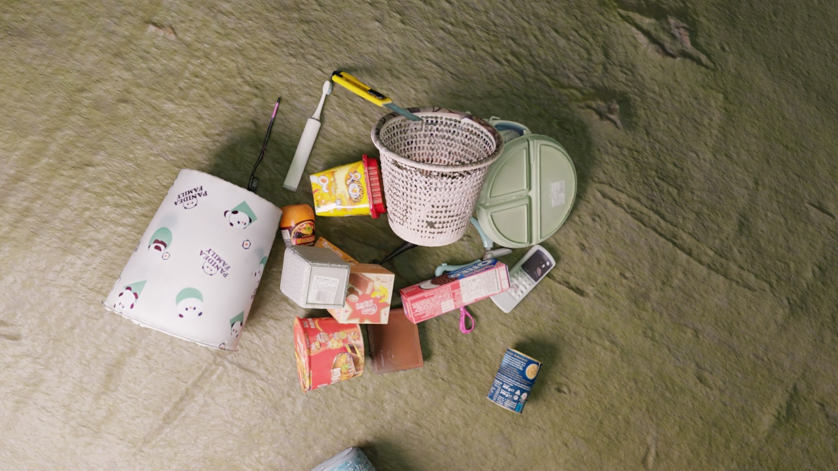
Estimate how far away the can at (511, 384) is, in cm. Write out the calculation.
Endpoints: (525, 354), (502, 407)
True span ≈ 11.3 cm
Span in the image = √((525 − 502)² + (407 − 354)²) = 58 px
Focal length ≈ 600 px
Distance from the camera = focal length × true span ÷ span in the image = 600 × 11.3 ÷ 58 = 116.9 cm
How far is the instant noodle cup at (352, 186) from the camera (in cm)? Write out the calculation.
Endpoints: (311, 186), (381, 186)
True span ≈ 12.9 cm
Span in the image = 381 − 311 = 70 px
Distance from the camera = focal length × true span ÷ span in the image = 600 × 12.9 ÷ 70 = 110.6 cm
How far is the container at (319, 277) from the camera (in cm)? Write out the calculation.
Endpoints: (280, 277), (349, 277)
True span ≈ 11.6 cm
Span in the image = 349 − 280 = 69 px
Distance from the camera = focal length × true span ÷ span in the image = 600 × 11.6 ÷ 69 = 100.9 cm
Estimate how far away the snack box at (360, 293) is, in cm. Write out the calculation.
Endpoints: (327, 310), (389, 310)
True span ≈ 11.3 cm
Span in the image = 389 − 327 = 62 px
Distance from the camera = focal length × true span ÷ span in the image = 600 × 11.3 ÷ 62 = 109.4 cm
